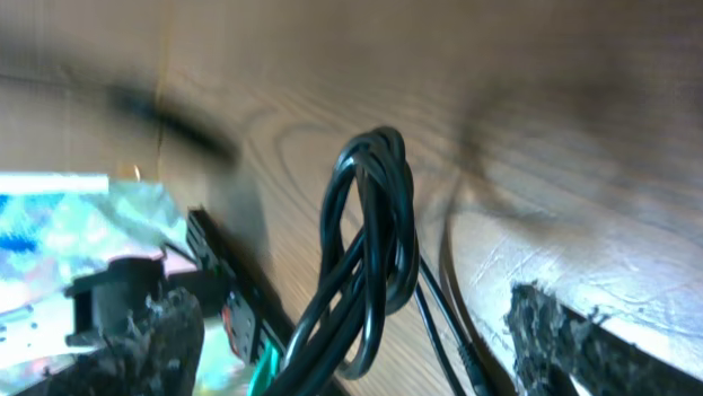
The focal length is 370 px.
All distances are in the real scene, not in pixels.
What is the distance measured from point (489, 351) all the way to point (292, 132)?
258mm

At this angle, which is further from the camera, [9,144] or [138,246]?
[138,246]

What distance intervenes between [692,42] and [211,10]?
0.590m

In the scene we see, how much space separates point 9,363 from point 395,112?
41.4 centimetres

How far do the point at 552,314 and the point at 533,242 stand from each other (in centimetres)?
11.5

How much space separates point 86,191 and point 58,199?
55mm

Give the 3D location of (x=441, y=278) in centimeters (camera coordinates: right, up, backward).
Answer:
(5.5, -4.9, -22.5)

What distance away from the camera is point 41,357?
339 millimetres

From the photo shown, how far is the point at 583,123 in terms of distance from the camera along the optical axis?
0.162 m

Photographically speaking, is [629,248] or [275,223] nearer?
[629,248]

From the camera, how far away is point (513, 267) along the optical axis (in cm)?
18.8

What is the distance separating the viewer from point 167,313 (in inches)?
3.15

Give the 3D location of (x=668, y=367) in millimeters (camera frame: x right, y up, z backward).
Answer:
(49, -26, -57)

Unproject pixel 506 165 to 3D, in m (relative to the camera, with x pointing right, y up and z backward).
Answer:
(0.080, 0.017, -0.191)

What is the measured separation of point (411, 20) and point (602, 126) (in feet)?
0.453

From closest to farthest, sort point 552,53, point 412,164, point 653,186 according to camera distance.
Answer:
1. point 653,186
2. point 552,53
3. point 412,164

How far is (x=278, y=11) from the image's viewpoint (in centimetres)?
38.6

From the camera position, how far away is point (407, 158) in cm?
24.5

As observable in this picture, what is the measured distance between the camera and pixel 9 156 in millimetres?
721

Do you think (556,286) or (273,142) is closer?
(556,286)

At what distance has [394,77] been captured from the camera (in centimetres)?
25.3

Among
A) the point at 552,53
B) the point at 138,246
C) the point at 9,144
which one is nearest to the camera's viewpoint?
the point at 552,53

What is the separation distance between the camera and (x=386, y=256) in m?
0.128
